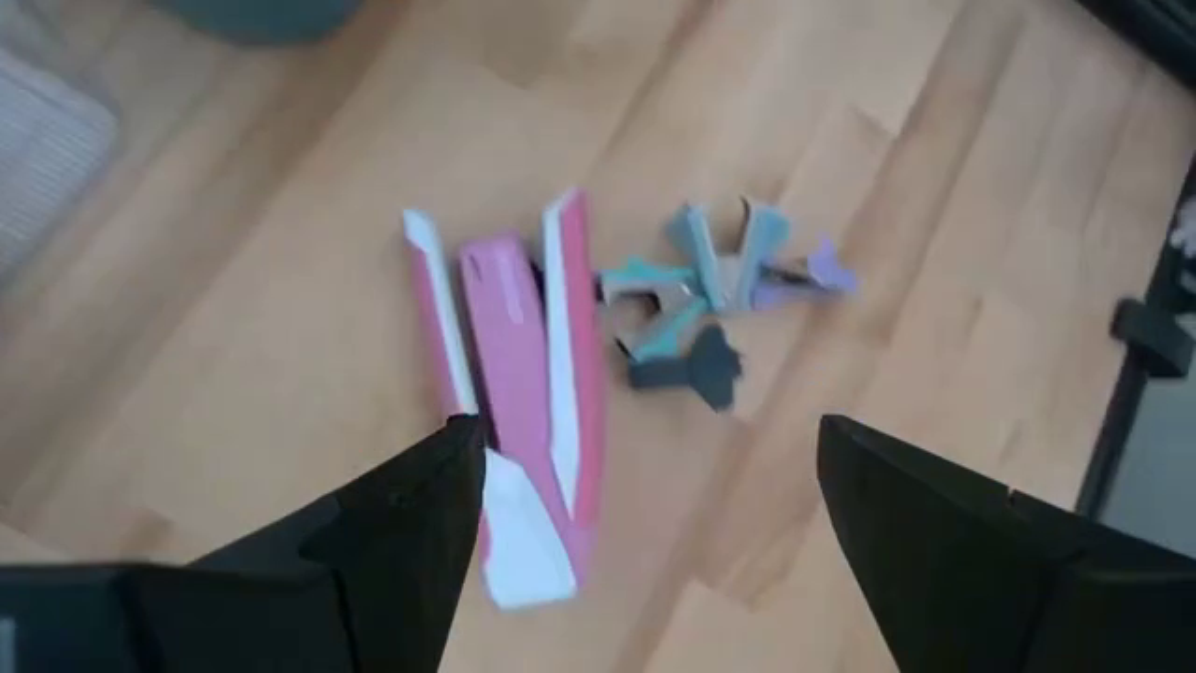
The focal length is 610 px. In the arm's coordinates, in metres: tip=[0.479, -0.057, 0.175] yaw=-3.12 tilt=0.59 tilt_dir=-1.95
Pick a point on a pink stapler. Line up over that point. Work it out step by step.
Pink stapler: at (537, 343)
Going straight down, the gripper lands at: (545, 454)
Offset right in the image ≈ -0.004 m
Offset up in the image ≈ 0.043 m
Image right, in the arm's axes = (cos(yaw), sin(yaw)) = (cos(-3.12), sin(-3.12)) = (-1.000, -0.022)
Image up, in the arm's axes = (-sin(yaw), cos(yaw)) = (0.022, -1.000)
Move = offset right × image right + offset up × image up = -0.004 × (-1.000, -0.022) + 0.043 × (0.022, -1.000) = (0.005, -0.043) m
New position = tip + move = (0.479, -0.057) + (0.005, -0.043) = (0.484, -0.100) m
Distance to move = √(0.005² + (-0.043)²) = 0.043 m
Lined up already (within 0.02 m)? 0.043 ≥ 0.02, so no
